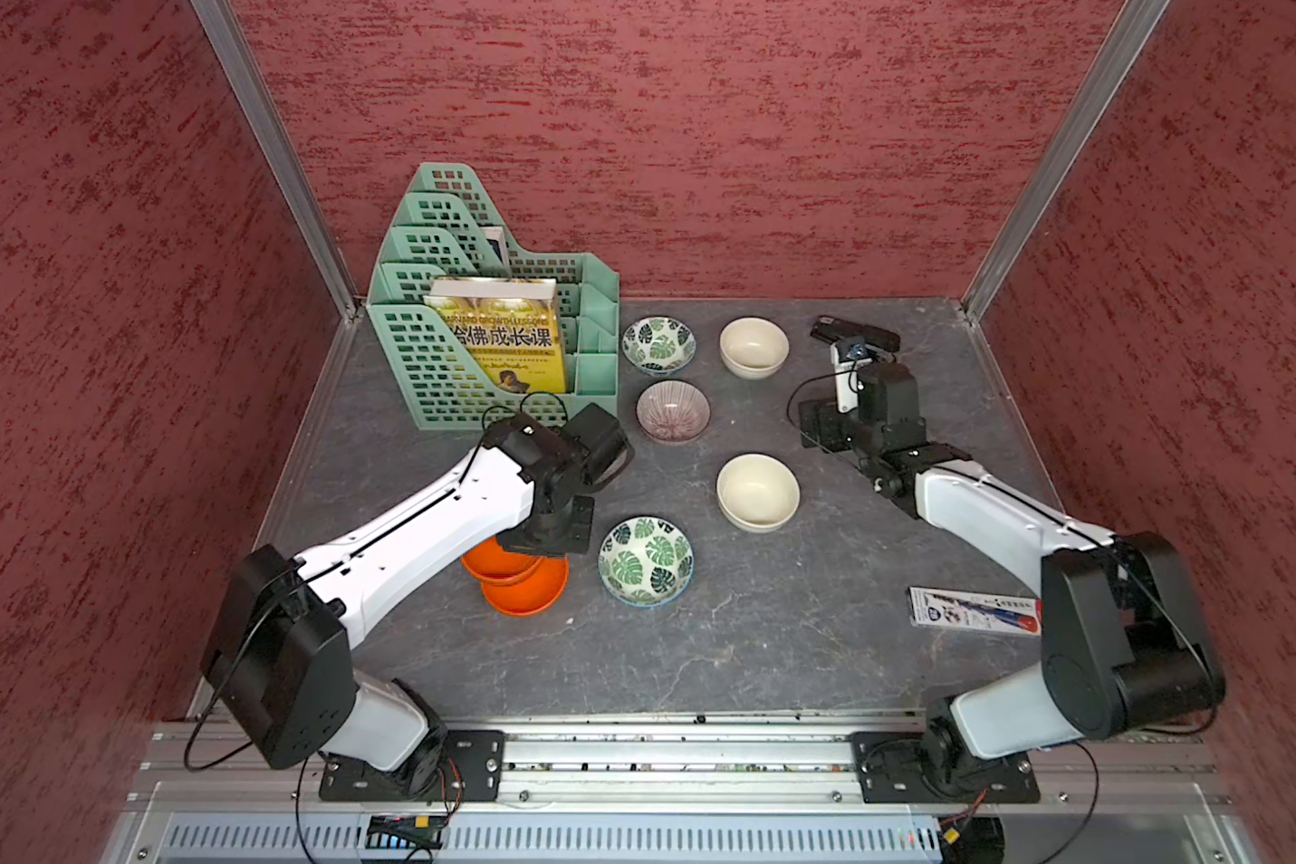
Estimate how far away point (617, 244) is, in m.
1.176
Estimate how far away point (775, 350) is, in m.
1.120
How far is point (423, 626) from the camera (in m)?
0.857
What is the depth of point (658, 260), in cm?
119.9
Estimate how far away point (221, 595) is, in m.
0.443
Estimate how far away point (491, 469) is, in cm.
54.7
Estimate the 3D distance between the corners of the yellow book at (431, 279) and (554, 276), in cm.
16.7
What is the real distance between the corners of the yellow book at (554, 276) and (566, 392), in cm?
20.1
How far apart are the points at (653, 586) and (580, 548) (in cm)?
20.9
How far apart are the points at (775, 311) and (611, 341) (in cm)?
32.6
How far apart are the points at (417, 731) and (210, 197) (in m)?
0.714
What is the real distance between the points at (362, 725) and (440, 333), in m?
0.480
